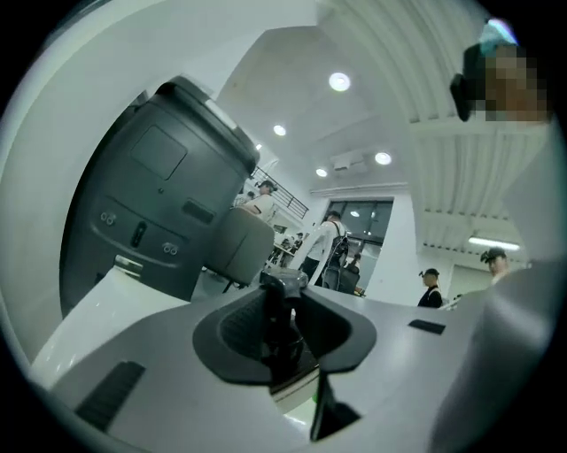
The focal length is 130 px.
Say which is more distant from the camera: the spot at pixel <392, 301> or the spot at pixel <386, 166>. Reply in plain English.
The spot at pixel <386, 166>, by depth.
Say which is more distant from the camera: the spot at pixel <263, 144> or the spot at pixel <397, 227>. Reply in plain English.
The spot at pixel <263, 144>, by depth.
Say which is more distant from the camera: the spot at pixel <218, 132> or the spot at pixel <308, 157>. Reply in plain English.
The spot at pixel <308, 157>, by depth.
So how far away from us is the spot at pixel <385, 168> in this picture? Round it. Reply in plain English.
Estimated at 13 feet.
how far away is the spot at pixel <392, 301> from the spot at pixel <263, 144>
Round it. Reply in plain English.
~25 feet
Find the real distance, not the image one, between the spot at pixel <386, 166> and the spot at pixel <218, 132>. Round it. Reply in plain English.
I get 18 feet.
